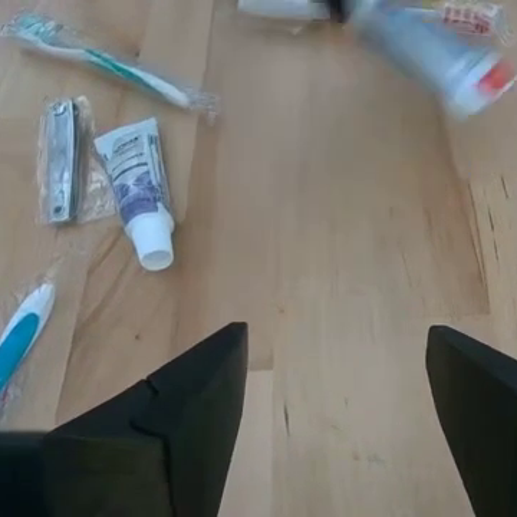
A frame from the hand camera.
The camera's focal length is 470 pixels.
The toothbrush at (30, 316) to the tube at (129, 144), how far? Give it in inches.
About 3.9in.
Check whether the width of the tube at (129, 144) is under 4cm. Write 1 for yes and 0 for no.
1
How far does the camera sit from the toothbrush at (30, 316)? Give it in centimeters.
About 20.8cm.
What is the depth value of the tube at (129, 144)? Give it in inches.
About 9.7in.
